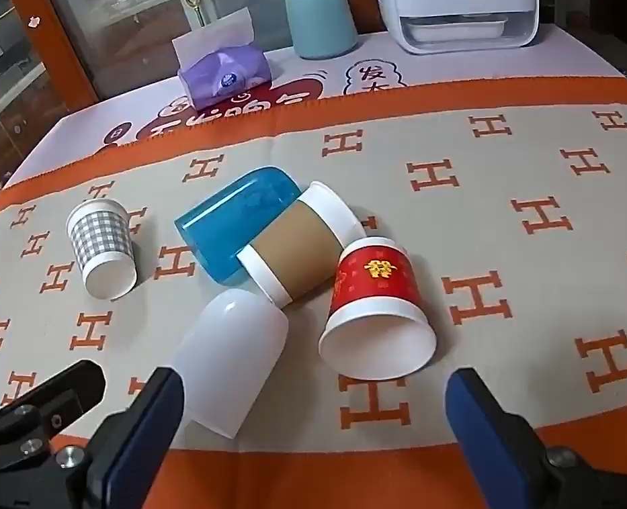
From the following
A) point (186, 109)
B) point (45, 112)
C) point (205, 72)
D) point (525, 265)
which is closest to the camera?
point (525, 265)

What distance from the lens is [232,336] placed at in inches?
9.88

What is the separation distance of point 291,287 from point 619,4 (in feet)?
8.842

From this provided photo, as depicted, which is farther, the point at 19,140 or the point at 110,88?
the point at 19,140

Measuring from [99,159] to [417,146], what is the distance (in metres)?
0.487

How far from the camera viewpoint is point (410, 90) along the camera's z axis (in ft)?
1.657

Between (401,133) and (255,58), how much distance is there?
11.52 inches

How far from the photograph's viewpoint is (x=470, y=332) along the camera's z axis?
0.272 metres

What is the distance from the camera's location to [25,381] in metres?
0.324

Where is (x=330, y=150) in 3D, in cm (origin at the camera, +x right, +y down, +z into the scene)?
(1.9, -11.7, 45.0)

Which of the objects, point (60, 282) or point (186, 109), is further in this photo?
point (186, 109)

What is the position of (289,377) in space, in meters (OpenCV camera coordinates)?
(-0.017, 0.087, 0.280)

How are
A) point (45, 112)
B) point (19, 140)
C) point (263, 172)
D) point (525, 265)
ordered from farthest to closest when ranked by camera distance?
point (45, 112), point (19, 140), point (263, 172), point (525, 265)

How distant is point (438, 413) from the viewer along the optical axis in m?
0.240

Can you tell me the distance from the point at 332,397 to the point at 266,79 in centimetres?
52.0

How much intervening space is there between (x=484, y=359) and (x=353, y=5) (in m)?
0.676

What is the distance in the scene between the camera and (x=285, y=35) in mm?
751

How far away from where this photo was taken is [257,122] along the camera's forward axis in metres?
0.531

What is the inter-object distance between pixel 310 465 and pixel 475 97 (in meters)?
0.456

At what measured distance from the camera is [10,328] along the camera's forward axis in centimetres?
38.0

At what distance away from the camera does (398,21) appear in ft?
1.770

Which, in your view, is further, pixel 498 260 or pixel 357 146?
pixel 357 146

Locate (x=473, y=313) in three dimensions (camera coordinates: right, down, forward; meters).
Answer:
(0.116, 0.042, 0.281)
